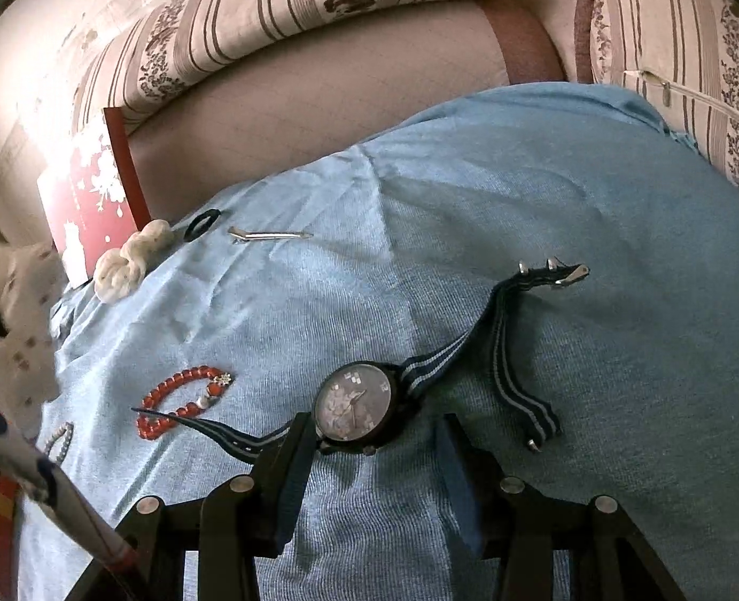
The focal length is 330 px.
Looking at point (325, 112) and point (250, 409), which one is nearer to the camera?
point (250, 409)

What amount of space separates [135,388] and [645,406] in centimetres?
28.8

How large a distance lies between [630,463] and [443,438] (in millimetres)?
71

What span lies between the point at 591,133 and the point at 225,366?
360 millimetres

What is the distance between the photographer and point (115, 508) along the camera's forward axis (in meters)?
0.125

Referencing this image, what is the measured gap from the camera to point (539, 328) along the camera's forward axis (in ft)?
0.405

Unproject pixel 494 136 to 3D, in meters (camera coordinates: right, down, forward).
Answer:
(0.116, -0.158, 0.269)

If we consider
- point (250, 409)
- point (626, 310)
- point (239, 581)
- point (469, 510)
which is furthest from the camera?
point (250, 409)

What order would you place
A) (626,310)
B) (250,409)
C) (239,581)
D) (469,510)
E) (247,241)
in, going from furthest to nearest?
(247,241)
(250,409)
(626,310)
(469,510)
(239,581)

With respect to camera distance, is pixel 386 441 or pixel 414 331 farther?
pixel 414 331

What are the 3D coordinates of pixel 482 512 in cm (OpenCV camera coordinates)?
(2.7, 5.0, 6.3)

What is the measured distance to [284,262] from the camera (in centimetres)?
22.5

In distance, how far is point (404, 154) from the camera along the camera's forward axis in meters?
0.286

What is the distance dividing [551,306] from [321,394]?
4.26 inches

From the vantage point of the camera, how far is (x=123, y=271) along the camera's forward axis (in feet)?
0.985

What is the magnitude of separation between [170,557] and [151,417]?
15.0cm

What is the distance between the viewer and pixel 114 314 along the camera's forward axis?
27.9cm

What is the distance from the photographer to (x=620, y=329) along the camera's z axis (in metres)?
0.111

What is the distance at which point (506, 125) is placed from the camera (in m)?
0.282

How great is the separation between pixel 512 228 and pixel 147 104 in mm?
509

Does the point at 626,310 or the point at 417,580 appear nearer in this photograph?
the point at 417,580

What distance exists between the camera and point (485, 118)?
0.312 metres

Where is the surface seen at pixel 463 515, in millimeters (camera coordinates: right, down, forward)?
(25, 56, 71)
